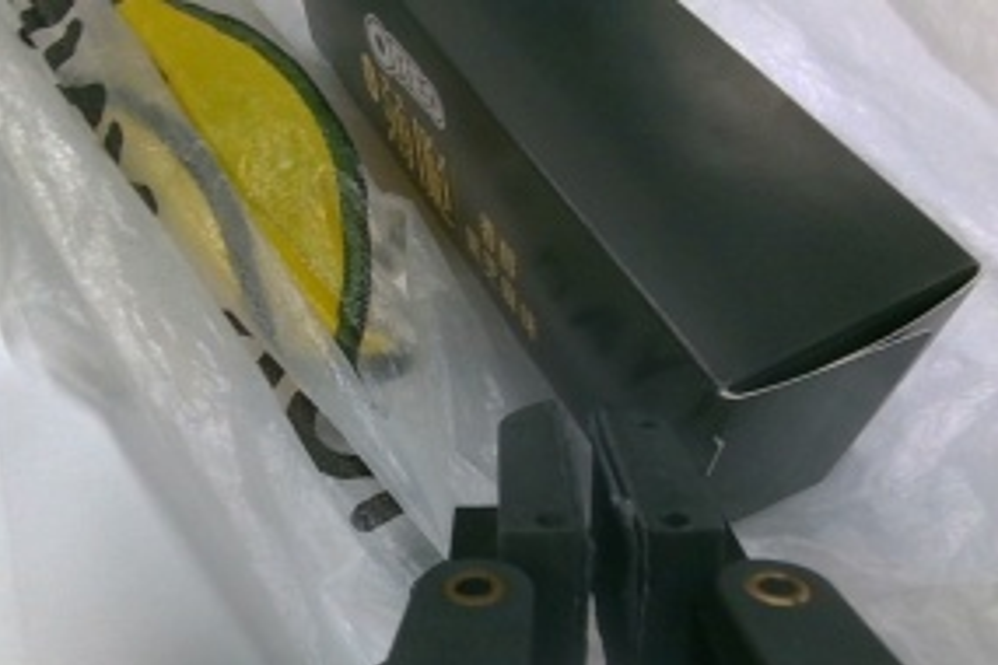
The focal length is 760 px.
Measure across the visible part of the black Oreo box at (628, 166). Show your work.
Actual span ≈ 6.8 cm
Opposite edges: (504, 310), (731, 49)
Span in pixels = √((731 - 504)² + (310 - 49)²) = 346 px
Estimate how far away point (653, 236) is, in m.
0.125
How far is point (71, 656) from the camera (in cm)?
14.0
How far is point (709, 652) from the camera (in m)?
0.075
